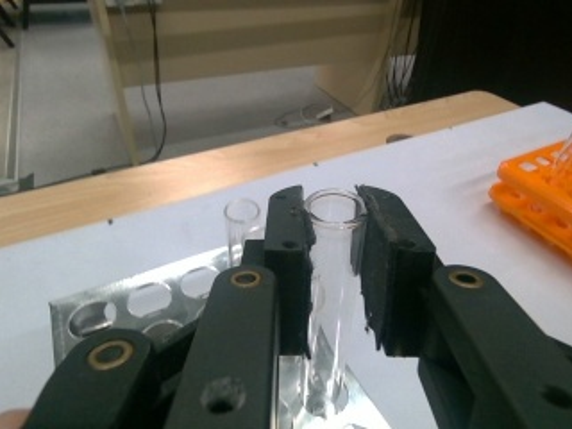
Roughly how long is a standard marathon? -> A standard marathon is about 42 kilometres long.
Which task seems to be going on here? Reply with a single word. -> Grasping
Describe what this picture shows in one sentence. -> A black robotic gripper holds a clear glass tube above a metal rack on a white-covered table, with an orange rack off to the right.
i need the depth for the metal rack at [118, 310] -> Approx. 6.5 inches
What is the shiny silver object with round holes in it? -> It is a metal rack for holding tubes.
